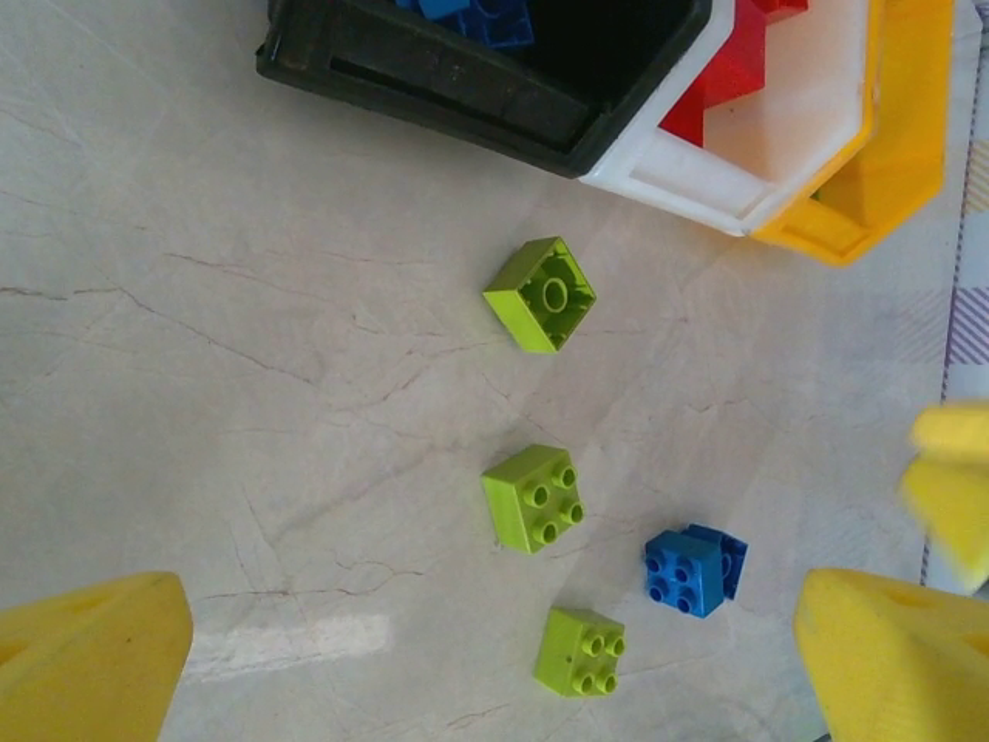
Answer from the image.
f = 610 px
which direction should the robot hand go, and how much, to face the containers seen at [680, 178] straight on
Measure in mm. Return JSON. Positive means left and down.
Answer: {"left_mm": -80, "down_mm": -35}
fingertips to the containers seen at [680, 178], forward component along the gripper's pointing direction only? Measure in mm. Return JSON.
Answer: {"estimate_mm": 189}
